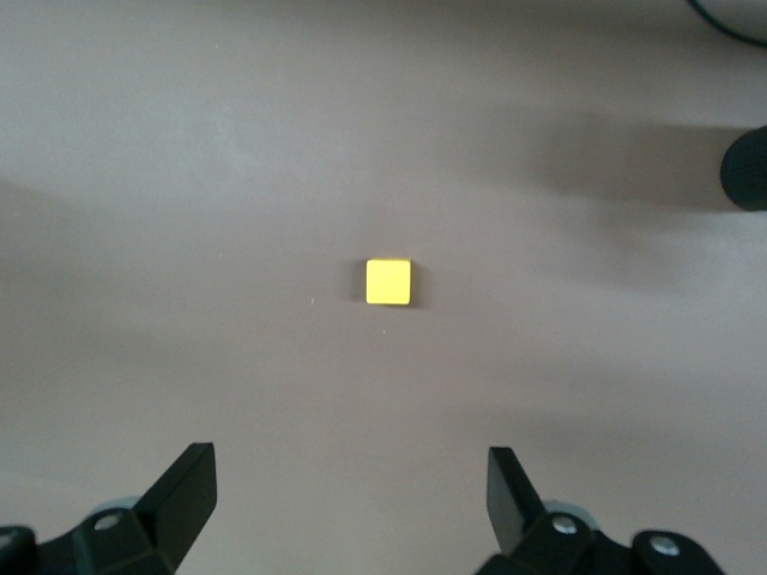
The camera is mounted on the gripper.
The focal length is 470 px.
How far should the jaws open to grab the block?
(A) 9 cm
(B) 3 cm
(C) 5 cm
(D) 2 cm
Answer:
C
